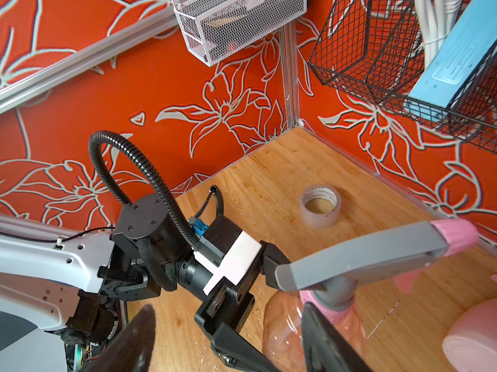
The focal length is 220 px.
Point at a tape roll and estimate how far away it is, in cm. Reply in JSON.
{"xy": [318, 221], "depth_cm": 52.2}
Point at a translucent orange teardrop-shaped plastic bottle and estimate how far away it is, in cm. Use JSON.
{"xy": [282, 349], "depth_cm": 17.3}
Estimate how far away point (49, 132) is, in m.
0.54
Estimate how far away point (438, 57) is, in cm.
26.6
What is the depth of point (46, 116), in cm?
51.8
